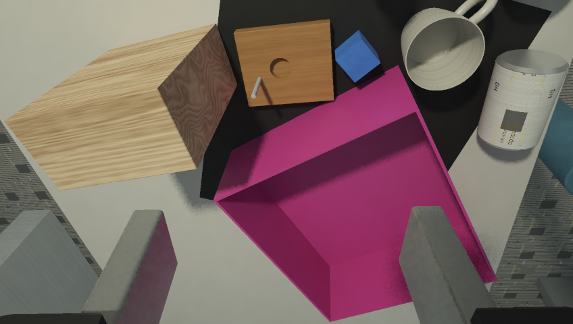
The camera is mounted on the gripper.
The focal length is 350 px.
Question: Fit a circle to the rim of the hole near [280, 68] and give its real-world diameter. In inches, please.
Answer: Approx. 1.2 in.

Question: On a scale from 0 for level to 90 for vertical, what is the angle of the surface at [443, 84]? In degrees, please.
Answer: Approx. 87°.

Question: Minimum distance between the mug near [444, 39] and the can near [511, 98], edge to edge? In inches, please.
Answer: Approx. 1.7 in.

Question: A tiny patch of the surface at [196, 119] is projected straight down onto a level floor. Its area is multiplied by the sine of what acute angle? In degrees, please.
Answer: Approx. 0°.

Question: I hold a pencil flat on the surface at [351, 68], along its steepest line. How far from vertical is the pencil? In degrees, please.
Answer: Approx. 90°.

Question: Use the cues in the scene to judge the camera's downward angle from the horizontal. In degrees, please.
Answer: Approx. 53°.

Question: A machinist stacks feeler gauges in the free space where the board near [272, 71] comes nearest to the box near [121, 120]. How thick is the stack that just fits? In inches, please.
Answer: Approx. 0.6 in.

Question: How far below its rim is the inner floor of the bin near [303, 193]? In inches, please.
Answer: Approx. 4.7 in.

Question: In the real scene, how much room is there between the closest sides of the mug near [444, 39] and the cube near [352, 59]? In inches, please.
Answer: Approx. 1.0 in.

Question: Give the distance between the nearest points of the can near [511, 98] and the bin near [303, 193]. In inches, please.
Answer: Approx. 2.2 in.

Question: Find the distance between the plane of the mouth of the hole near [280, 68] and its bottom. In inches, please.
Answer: Approx. 0.4 in.

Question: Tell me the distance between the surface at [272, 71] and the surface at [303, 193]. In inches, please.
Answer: Approx. 9.0 in.

